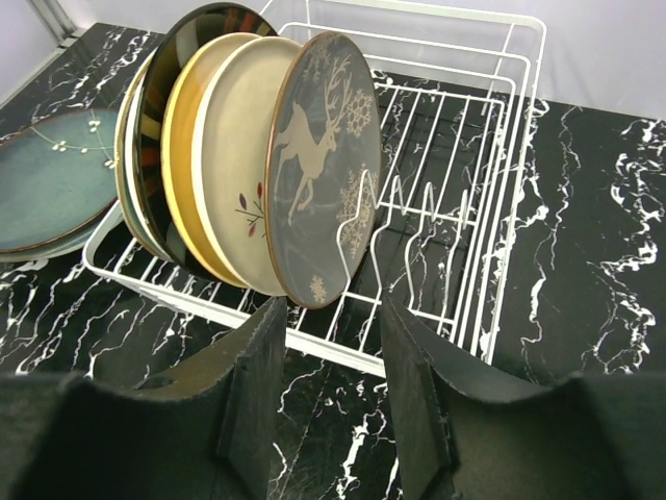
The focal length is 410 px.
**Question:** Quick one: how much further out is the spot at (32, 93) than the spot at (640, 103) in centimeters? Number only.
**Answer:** 11.3

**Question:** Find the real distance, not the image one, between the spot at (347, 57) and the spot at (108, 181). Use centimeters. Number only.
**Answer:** 28.9

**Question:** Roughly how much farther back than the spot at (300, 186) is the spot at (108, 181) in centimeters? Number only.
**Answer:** 12.9

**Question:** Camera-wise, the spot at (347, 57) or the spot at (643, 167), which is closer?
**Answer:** spot at (347, 57)

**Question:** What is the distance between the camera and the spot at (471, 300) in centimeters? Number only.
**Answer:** 39.3

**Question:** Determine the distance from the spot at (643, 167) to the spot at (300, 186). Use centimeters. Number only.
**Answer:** 41.1

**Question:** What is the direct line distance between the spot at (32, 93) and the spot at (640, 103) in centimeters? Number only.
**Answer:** 83.2

